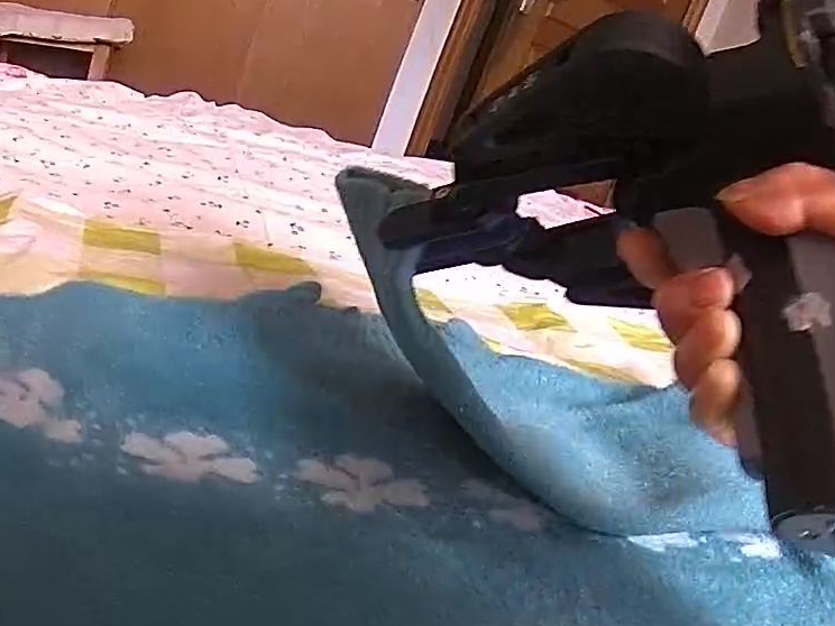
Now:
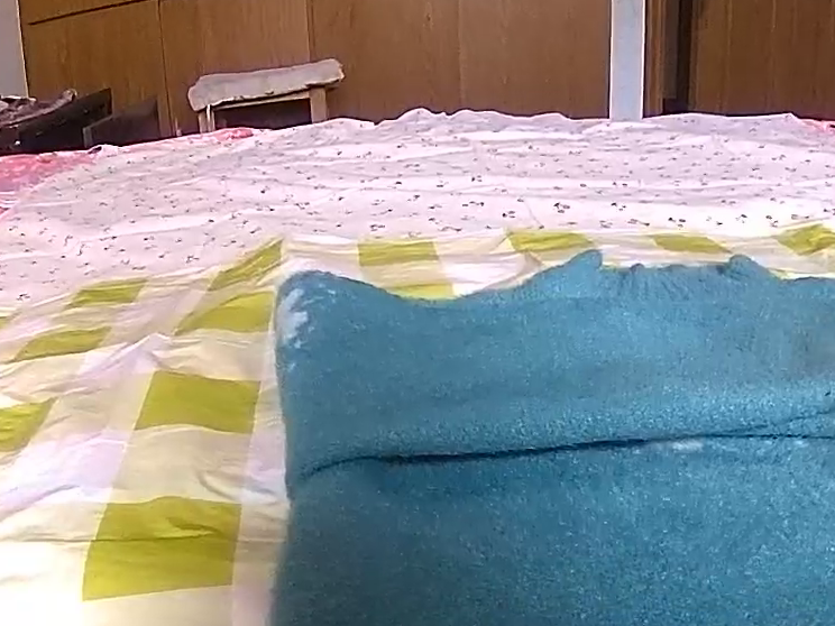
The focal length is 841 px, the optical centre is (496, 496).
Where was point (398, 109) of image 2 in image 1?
[172, 87]
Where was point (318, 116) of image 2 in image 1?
[94, 73]
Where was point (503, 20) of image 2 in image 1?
[302, 25]
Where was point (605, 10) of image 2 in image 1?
[403, 41]
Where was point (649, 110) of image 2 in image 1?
[412, 149]
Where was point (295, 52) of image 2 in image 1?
[96, 2]
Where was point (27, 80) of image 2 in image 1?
out of view
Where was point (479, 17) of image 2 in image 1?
[281, 16]
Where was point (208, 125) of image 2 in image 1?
out of view
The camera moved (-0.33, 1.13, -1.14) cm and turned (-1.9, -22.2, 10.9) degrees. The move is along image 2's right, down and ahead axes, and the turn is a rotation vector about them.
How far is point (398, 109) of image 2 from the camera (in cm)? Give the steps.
Same point in image 1: (172, 87)
Lens distortion: too large to triangulate
Depth ~ 214.3 cm
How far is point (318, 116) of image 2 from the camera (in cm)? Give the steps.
Same point in image 1: (94, 73)
Lens distortion: too large to triangulate
Depth ~ 184.8 cm
